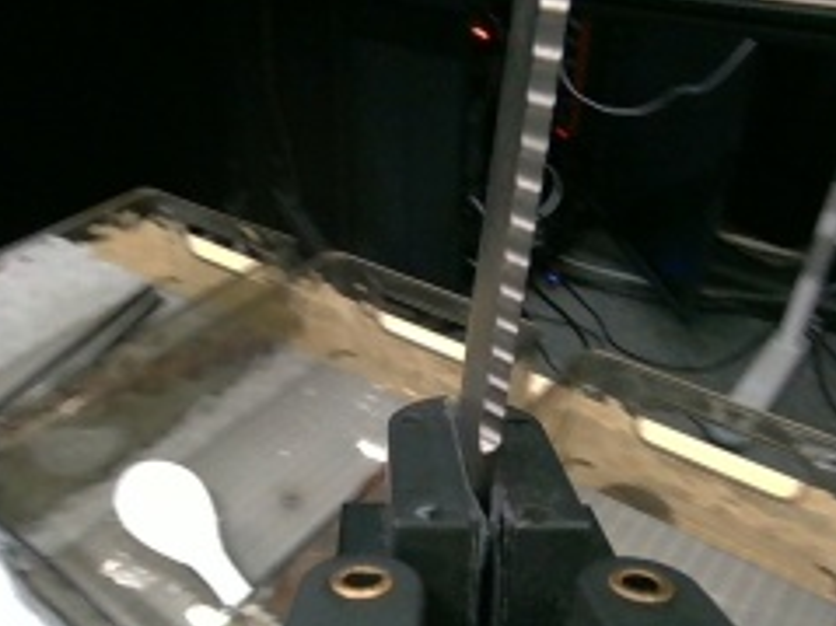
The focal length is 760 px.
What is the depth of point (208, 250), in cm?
57.2
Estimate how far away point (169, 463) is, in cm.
43.7
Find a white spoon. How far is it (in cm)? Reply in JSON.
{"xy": [162, 498], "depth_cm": 39.7}
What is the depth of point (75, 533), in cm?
40.4
